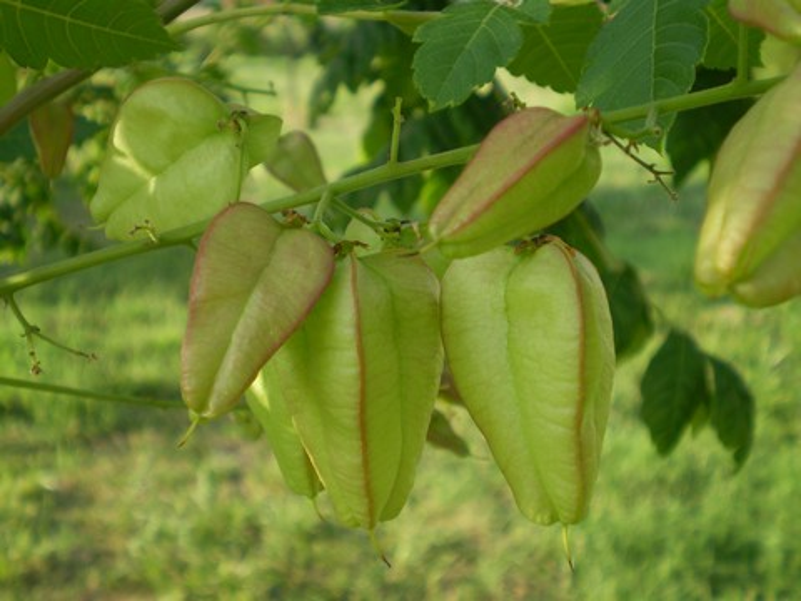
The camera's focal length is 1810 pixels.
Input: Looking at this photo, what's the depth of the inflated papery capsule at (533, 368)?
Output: 26.9 cm
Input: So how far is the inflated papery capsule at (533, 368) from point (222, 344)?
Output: 4.7 cm
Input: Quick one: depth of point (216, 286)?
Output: 26.2 cm
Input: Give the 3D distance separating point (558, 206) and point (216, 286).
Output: 5.1 cm
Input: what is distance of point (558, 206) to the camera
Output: 26.6 cm
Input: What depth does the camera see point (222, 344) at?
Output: 25.9 cm
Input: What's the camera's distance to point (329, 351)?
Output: 26.8 cm
